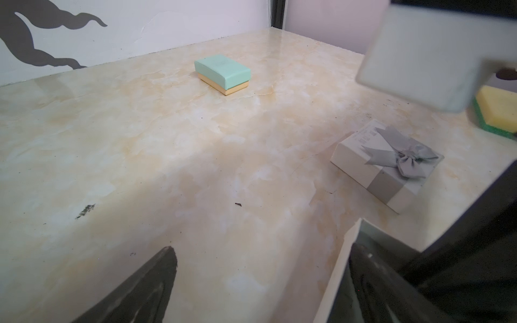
For 'the gripper does not have the grey bow @ <412, 151> on its ___ side' to be inaccurate in the camera view, which word goes in the blank, left or right?
right

Suppose the box @ <395, 189> moved straight down the image without any sideways drift. Would it end up in the right half of the frame?
yes

